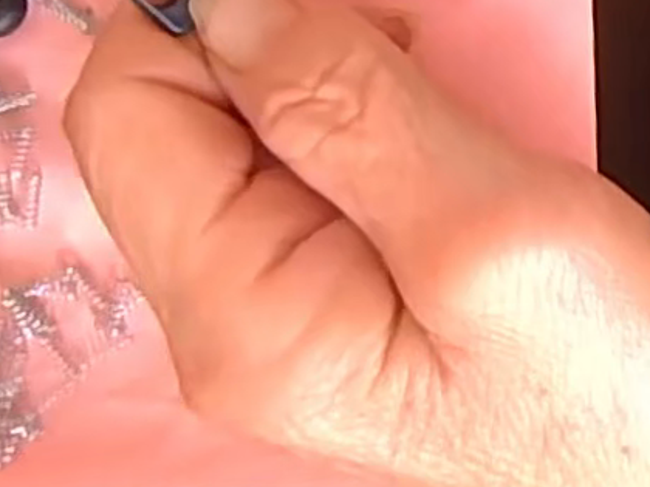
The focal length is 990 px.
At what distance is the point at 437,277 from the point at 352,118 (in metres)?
0.024

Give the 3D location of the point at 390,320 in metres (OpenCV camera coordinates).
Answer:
(0.008, 0.010, 0.125)

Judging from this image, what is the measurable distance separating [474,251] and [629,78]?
0.884 feet

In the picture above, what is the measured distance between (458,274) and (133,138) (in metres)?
0.047

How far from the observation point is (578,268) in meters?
0.119

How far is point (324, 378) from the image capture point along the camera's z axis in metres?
0.125

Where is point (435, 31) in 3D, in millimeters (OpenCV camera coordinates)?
(23, -44, 201)

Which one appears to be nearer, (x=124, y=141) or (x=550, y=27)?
(x=124, y=141)

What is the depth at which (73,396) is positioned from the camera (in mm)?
203

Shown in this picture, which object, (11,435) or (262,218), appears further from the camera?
(11,435)

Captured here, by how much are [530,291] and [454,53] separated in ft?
0.307

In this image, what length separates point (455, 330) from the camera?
0.119m

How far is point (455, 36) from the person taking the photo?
0.658 feet

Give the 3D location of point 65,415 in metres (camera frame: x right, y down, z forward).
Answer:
(-0.049, 0.033, 0.202)

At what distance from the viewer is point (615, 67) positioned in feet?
1.195

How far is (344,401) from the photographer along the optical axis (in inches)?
4.96

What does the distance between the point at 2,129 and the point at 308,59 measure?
0.100 metres

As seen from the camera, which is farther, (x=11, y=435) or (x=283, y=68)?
(x=11, y=435)

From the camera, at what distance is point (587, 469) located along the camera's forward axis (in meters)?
0.128

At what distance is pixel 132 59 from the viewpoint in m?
0.138
